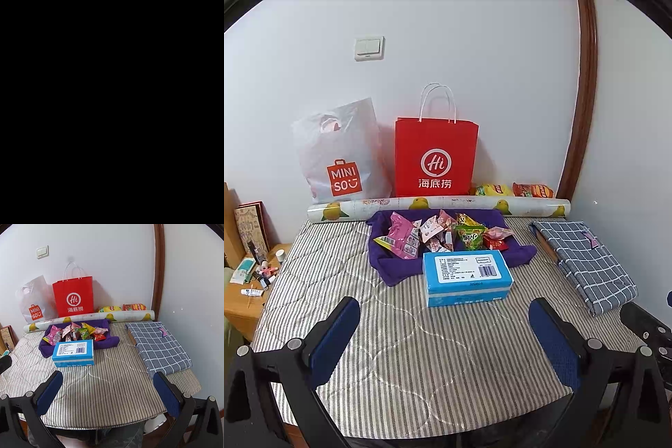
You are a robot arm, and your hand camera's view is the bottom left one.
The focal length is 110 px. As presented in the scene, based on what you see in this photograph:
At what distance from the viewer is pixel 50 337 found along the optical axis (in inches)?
17.26

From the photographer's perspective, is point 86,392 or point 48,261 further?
point 48,261

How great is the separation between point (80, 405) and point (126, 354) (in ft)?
0.887

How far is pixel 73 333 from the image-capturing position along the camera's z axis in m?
0.475

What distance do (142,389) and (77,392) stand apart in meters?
0.213

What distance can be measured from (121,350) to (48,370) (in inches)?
12.33

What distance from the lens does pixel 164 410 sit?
0.235 meters

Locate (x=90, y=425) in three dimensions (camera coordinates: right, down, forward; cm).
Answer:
(-5.6, 24.0, 20.5)

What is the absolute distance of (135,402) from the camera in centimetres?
26.8

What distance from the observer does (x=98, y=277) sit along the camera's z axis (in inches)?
24.27

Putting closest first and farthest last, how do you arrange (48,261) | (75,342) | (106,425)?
(106,425), (75,342), (48,261)

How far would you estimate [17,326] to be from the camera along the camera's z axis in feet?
2.132

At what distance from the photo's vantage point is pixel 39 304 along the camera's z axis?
1.604 feet

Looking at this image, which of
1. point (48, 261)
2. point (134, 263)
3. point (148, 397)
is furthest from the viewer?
point (134, 263)

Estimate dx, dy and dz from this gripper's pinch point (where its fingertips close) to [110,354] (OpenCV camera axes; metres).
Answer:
(-0.001, 0.034, 0.306)

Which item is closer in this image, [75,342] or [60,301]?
[75,342]

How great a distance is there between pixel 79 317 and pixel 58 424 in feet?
1.723

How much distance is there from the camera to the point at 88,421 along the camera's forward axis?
0.701 ft

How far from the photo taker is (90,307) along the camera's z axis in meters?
0.605

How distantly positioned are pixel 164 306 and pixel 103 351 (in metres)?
0.567

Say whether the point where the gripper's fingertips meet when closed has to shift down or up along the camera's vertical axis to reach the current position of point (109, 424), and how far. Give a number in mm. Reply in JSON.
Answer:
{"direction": "down", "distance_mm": 195}

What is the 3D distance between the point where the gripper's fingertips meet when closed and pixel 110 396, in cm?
21.1

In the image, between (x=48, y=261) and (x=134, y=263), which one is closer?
(x=48, y=261)

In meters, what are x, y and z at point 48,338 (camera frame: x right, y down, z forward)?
(-0.302, 0.009, 0.440)

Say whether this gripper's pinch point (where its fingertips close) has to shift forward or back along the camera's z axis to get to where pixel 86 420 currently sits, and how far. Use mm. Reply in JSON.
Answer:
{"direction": "forward", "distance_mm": 89}

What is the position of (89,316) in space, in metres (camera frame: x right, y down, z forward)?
(-0.125, -0.112, 0.585)

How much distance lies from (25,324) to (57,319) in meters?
0.416
